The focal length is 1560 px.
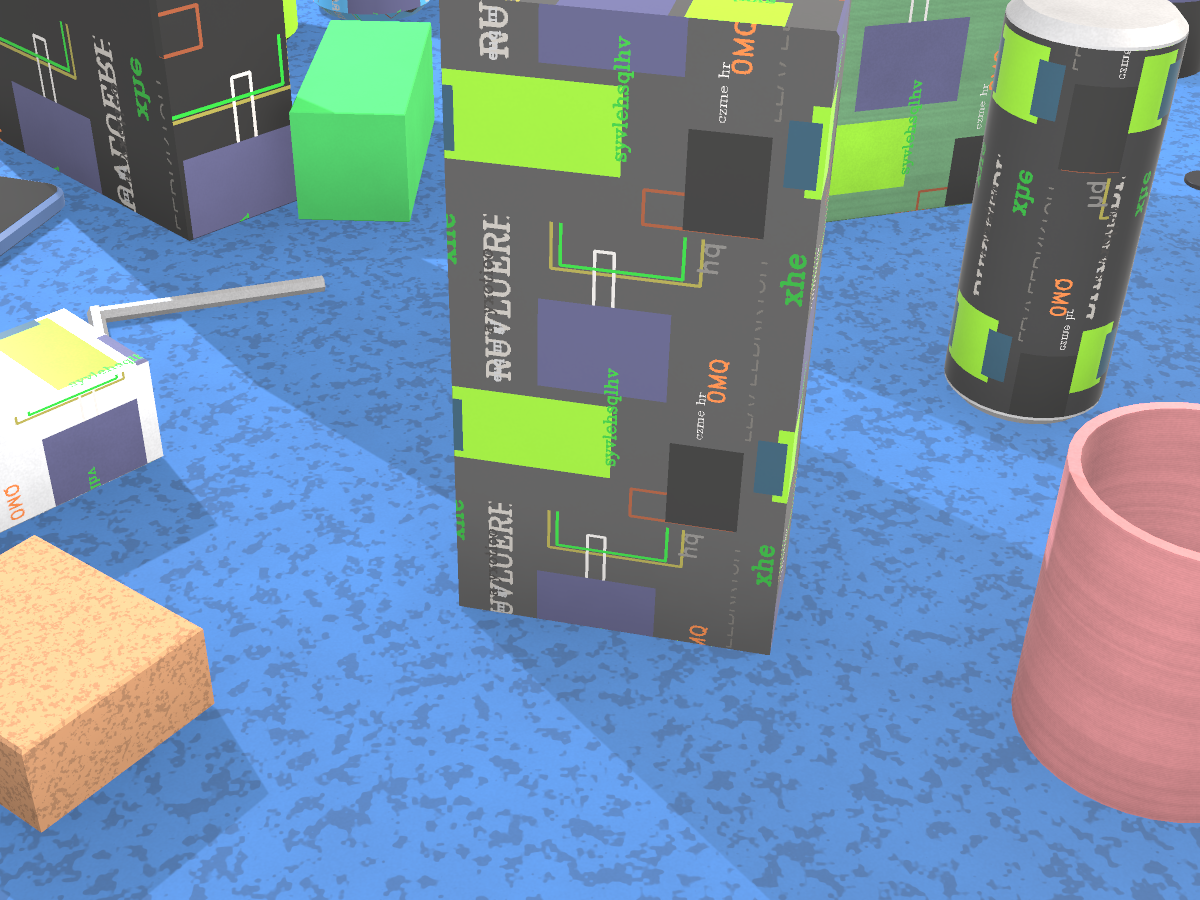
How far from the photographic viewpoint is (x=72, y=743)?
1.175 feet

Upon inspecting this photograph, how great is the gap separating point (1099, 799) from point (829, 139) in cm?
17.2

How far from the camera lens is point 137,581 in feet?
1.437

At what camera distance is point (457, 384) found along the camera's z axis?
1.283ft

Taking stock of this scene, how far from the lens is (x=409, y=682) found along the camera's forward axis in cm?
40.6

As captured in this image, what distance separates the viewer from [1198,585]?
33.5 centimetres

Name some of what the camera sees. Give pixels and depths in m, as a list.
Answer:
- hex key [201,301]: 0.566 m
- can [1060,201]: 0.470 m

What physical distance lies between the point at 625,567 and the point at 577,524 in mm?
18

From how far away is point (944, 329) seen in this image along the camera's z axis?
0.570 metres

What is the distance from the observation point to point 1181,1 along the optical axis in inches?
30.25

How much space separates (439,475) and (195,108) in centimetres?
20.2

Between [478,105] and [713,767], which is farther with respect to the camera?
[713,767]

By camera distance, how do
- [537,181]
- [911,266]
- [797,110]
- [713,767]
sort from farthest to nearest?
[911,266] > [713,767] > [537,181] > [797,110]

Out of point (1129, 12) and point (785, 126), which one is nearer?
point (785, 126)

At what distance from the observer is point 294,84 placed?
0.757m

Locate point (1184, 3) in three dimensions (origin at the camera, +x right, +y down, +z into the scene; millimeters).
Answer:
(289, -221, 769)

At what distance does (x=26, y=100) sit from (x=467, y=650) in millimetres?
376

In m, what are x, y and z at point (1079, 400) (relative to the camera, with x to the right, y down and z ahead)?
(0.157, -0.016, 0.512)
